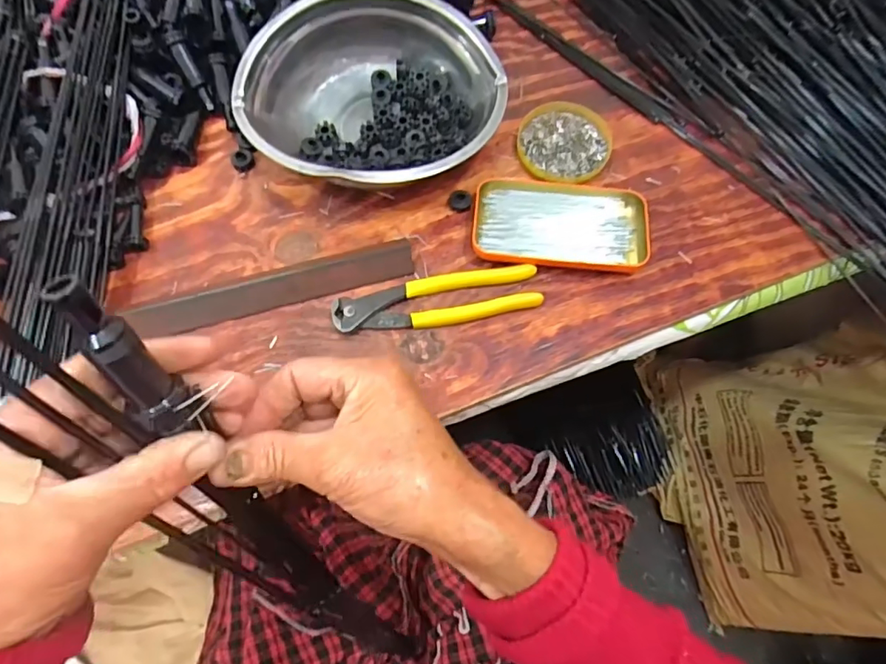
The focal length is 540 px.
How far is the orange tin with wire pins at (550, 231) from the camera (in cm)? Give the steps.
Edges: (473, 218), (649, 232)
Actual size parallel to the image plane ≈ 15.0 cm
Size in the image = sqrt((649 - 473)^2 + (232 - 218)^2) = 177 px
Distance from the camera = focal length * actual size / size in the image = 540 * 15.0 / 177 = 45.8 cm
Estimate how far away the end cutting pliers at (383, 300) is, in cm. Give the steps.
Edges: (332, 323), (536, 272)
Actual size parallel to the image plane ≈ 16.8 cm
Size in the image = sqrt((536 - 332)^2 + (323 - 272)^2) = 210 px
Distance from the camera = focal length * actual size / size in the image = 540 * 16.8 / 210 = 43.2 cm
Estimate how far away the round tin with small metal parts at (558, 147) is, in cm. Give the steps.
Edges: (515, 142), (612, 142)
Actual size parallel to the image plane ≈ 8.8 cm
Size in the image = 612 - 515 = 97 px
Distance from the camera = focal length * actual size / size in the image = 540 * 8.8 / 97 = 49.0 cm
